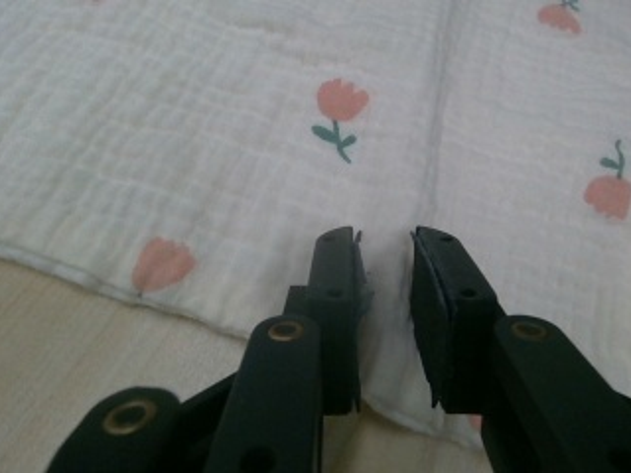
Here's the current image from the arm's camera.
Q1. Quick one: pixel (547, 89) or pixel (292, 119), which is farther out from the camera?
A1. pixel (547, 89)

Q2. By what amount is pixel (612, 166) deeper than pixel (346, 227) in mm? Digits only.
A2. 31

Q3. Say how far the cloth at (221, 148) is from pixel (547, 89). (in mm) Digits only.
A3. 111

